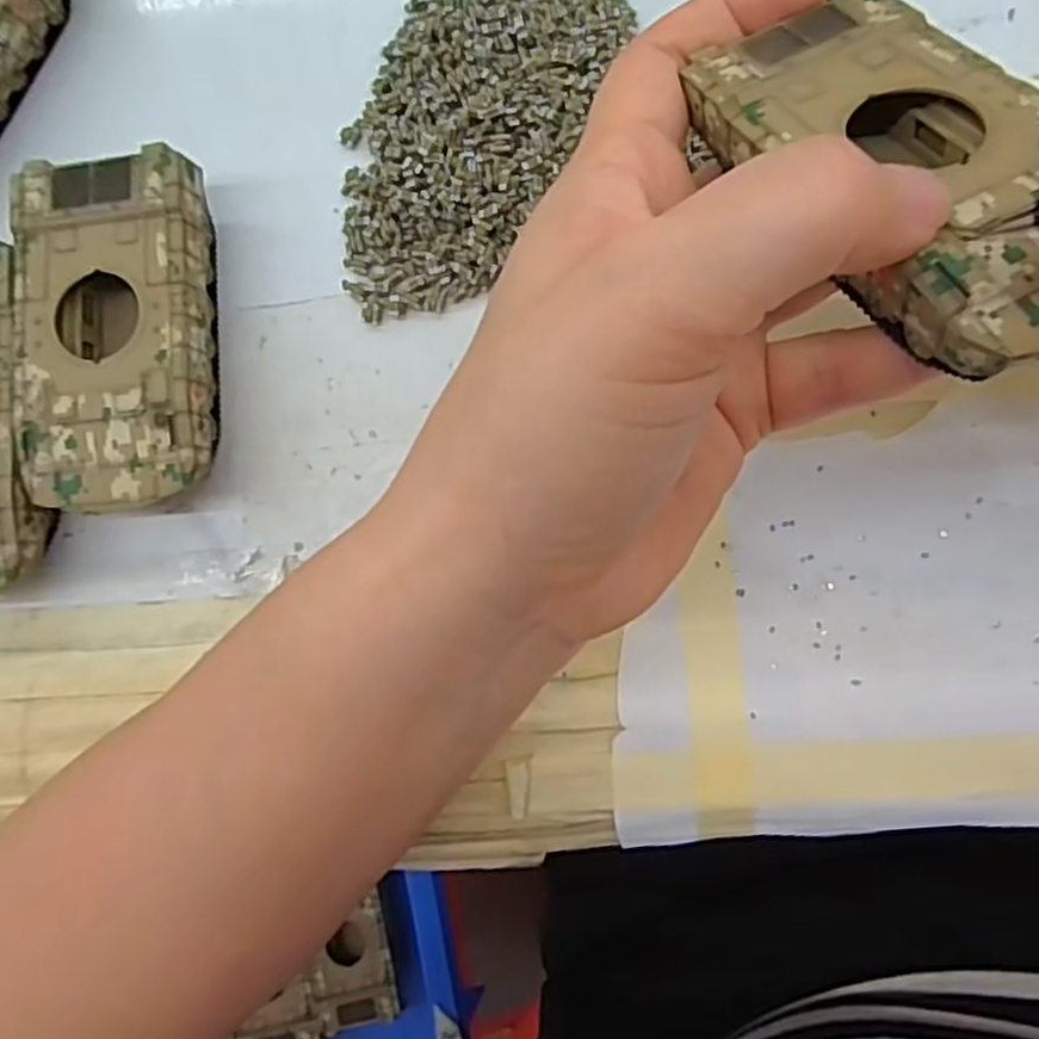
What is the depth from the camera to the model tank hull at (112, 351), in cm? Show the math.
Edge pixels: (114, 156), (126, 511)
Real size parallel to the image plane ≈ 10.1 cm
Apparent size = √((126 − 114)² + (511 − 156)²) = 355 px
Focal length ≈ 820 px
Distance = focal length × real size / apparent size = 820 × 10.1 / 355 = 23.3 cm
